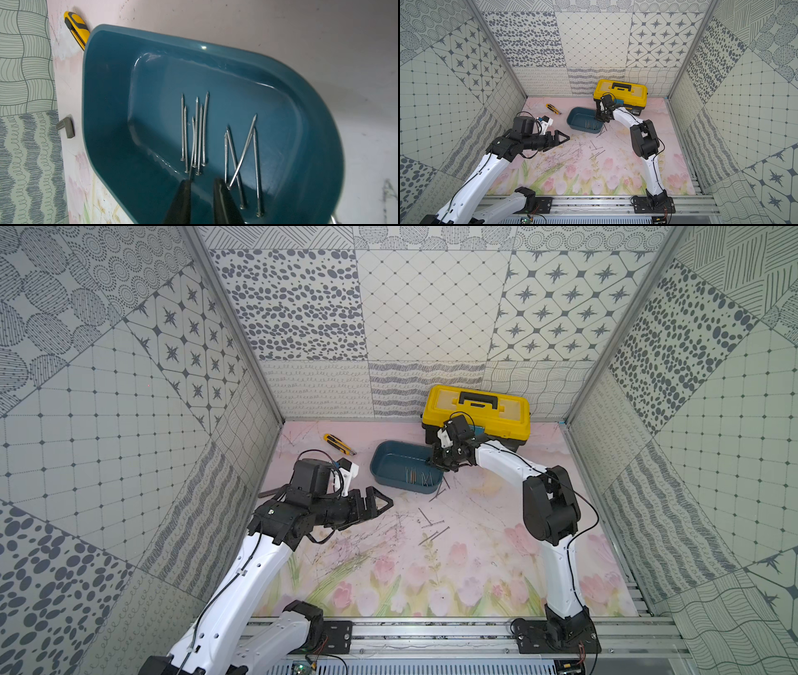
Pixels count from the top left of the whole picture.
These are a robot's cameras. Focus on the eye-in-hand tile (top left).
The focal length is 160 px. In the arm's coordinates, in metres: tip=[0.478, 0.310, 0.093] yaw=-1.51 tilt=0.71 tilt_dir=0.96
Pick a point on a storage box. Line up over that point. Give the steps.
Storage box: at (108, 105)
Where the gripper would land: (240, 151)
Offset right in the picture ≈ -0.176 m
Offset up in the picture ≈ 0.033 m
Picture right, in the arm's axes = (cos(yaw), sin(yaw)) = (cos(-1.51), sin(-1.51)) = (0.061, -0.998)
Picture up, in the arm's axes = (-sin(yaw), cos(yaw)) = (0.998, 0.061)
Move = offset right × picture right + offset up × picture up = -0.176 × (0.061, -0.998) + 0.033 × (0.998, 0.061) = (0.022, 0.178) m
Target = tip + move = (0.478, 0.310) + (0.022, 0.178) = (0.500, 0.488) m
Length of the move = √(0.022² + 0.178²) = 0.179 m
Lined up before the move (within 0.02 m)? 0.179 ≥ 0.02, so no
